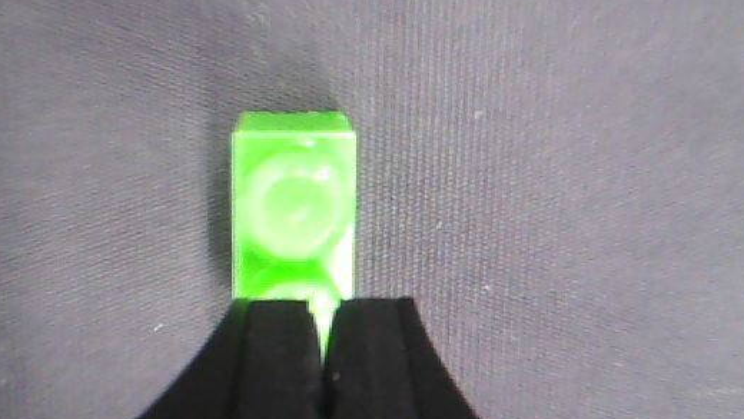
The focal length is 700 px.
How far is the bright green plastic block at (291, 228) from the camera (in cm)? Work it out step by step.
Actual size ≈ 2.9 cm
Edge pixels: (233, 228), (354, 228)
Size in pixels = 354 - 233 = 121 px
Depth = focal length · actual size / size in pixels = 700 · 2.9 / 121 = 16.8 cm
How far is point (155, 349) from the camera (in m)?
0.216
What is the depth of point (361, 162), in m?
0.206
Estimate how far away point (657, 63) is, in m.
0.198
